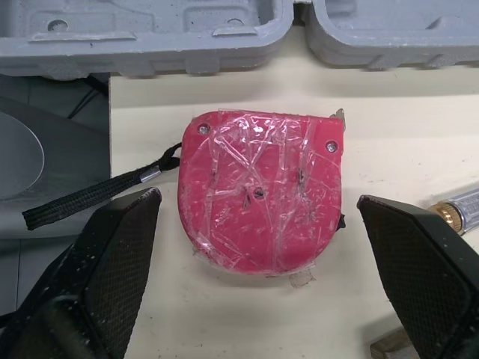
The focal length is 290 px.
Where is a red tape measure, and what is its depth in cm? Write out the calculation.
Location: (261, 210)
Edges: (177, 187), (341, 199)
Size in pixels = sqrt((341 - 177)^2 + (199 - 187)^2) = 164 px
Real size: about 5.3 cm
Depth = focal length * real size / size in pixels = 290 * 5.3 / 164 = 9.4 cm
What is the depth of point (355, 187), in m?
0.115
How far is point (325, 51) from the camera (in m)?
0.111
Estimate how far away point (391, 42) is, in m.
0.103
